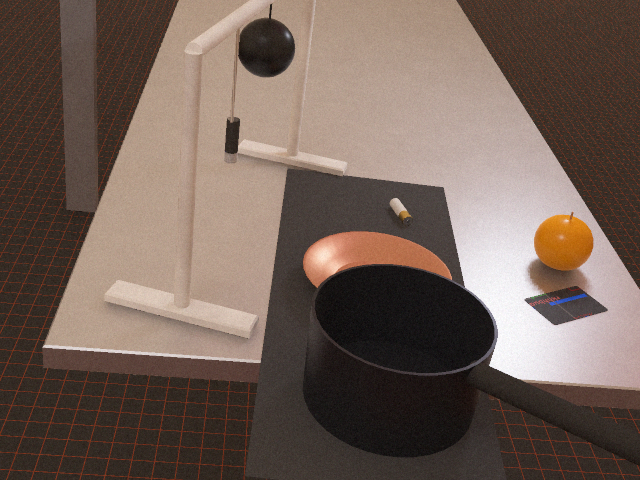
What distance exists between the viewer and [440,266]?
1000 millimetres

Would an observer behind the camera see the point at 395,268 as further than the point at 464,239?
No

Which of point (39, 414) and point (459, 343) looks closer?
point (459, 343)

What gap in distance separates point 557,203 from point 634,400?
40.8cm

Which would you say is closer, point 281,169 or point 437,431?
point 437,431

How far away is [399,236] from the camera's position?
1.09 metres

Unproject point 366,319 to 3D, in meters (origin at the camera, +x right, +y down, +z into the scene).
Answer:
(0.047, 0.081, 0.874)

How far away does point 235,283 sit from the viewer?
37.74 inches

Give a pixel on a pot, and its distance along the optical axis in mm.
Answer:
(419, 340), 880 mm

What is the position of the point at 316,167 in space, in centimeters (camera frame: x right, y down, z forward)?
(-0.5, -10.3, 122.5)

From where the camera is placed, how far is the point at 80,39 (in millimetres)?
2075

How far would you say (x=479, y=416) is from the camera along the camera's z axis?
0.81m

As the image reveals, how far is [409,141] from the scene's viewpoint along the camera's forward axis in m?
1.36

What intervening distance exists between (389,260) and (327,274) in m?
0.09

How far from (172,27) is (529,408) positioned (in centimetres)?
125.9

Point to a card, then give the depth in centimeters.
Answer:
[565,305], 100.0 centimeters

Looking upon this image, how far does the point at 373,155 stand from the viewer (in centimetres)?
130.0

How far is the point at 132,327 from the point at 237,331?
4.17 inches

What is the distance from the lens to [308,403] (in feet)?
2.60
